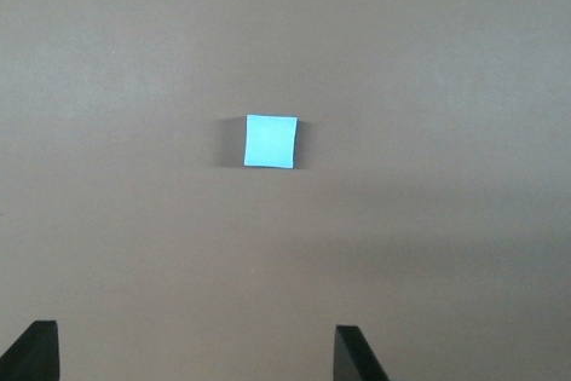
In this image, the blue block sits on the gripper's right.
To be level with the blue block, the gripper must still advance 0.410 m.
